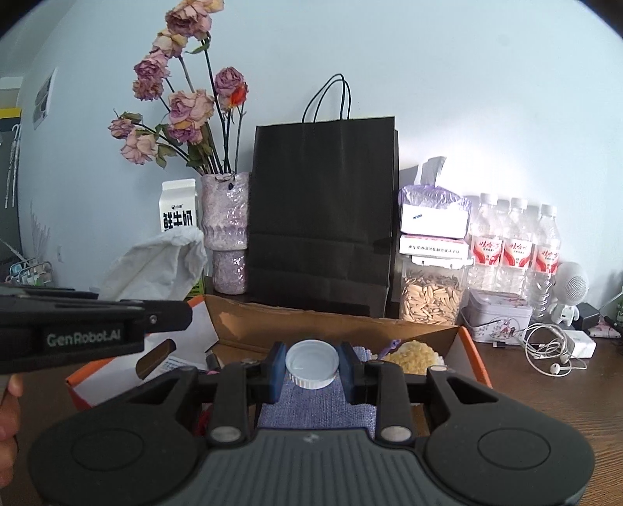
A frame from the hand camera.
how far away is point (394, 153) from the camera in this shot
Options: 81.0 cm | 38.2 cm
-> 38.2 cm
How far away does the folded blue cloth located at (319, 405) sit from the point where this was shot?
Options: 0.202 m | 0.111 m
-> 0.202 m
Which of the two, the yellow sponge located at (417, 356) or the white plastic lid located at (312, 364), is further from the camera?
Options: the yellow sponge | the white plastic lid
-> the yellow sponge
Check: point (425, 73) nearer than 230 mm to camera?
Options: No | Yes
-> No
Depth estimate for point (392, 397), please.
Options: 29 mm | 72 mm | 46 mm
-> 72 mm
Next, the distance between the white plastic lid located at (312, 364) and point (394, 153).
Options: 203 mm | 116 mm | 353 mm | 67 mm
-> 353 mm
